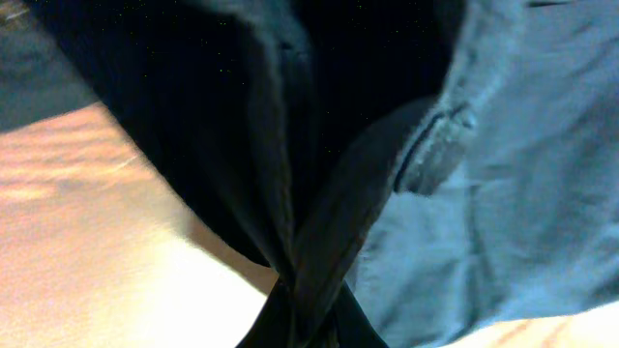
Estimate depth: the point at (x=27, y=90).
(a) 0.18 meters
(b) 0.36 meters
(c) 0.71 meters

a

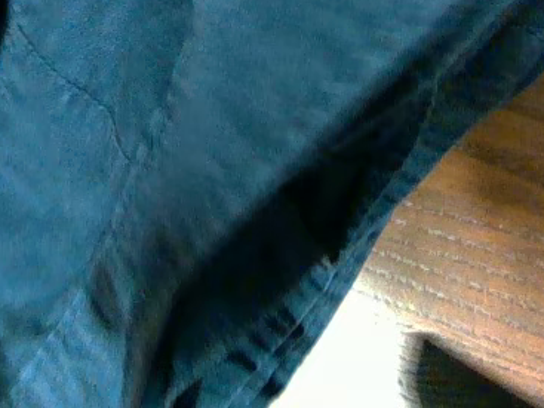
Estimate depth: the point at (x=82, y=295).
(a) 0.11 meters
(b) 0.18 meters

b

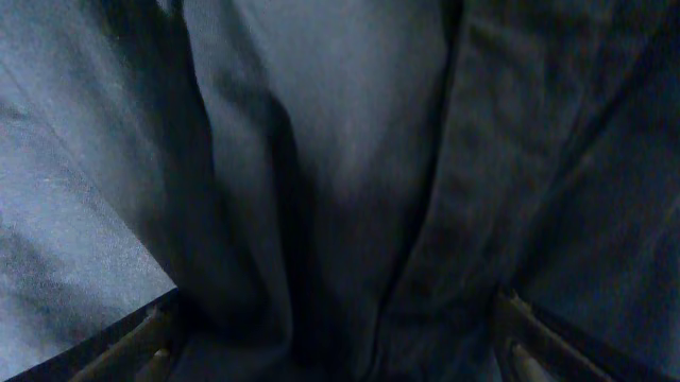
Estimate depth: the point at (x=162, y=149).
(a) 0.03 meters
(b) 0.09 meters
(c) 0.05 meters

b

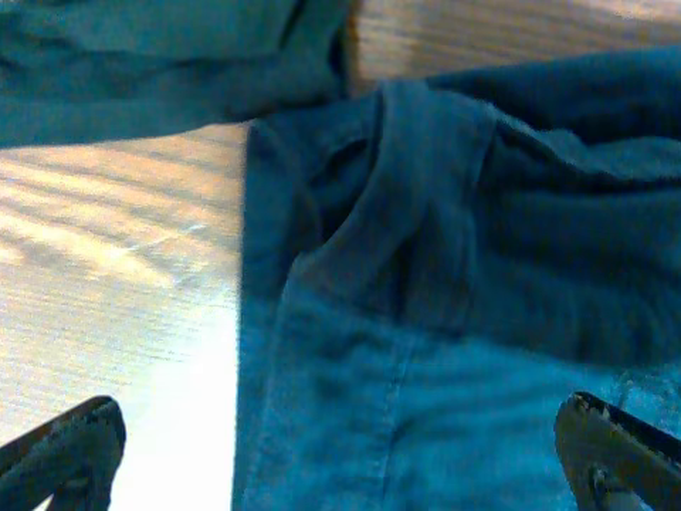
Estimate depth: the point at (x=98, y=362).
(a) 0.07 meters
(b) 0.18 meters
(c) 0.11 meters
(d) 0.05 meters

b

